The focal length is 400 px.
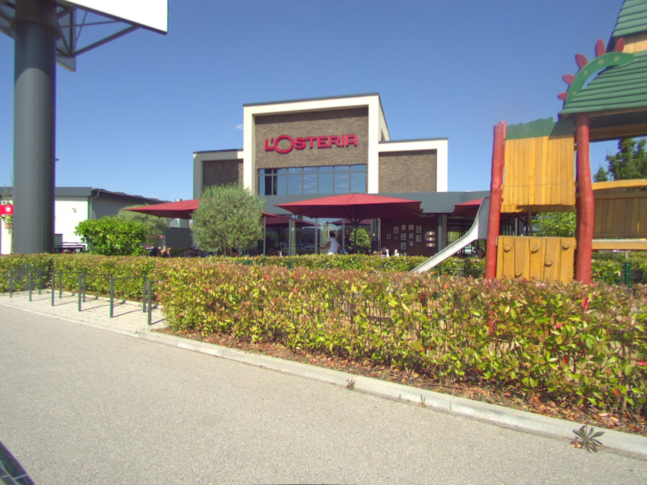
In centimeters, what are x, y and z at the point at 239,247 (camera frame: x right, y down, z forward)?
(-186, 12, 889)

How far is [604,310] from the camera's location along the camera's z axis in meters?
3.25

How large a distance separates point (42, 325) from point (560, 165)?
9.25 meters

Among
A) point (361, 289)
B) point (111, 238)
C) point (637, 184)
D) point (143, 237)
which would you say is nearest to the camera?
point (361, 289)

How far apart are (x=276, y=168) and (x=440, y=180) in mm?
9260

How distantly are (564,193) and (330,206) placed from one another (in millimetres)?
9255

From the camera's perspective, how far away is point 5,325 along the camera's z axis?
747 centimetres

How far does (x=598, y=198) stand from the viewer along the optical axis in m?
6.90

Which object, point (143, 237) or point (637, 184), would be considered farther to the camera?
point (143, 237)

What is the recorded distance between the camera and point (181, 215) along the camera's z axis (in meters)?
16.8

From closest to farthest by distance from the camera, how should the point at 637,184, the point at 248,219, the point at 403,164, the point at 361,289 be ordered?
the point at 361,289 < the point at 637,184 < the point at 248,219 < the point at 403,164

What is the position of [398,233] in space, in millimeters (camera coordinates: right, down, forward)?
(4027, -476, 22072)

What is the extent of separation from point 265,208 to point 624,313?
7471 mm

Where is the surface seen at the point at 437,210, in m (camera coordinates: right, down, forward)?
(4.87, -1.31, 17.48)

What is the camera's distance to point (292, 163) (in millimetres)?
23518

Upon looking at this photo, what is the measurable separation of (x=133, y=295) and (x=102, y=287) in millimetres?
1412

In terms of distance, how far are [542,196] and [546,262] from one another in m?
0.96

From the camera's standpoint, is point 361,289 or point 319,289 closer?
point 361,289

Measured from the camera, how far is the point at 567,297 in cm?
331

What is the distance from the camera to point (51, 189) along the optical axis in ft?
45.0

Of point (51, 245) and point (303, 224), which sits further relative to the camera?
point (303, 224)

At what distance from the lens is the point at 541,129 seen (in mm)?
6081

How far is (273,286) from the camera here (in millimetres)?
5147
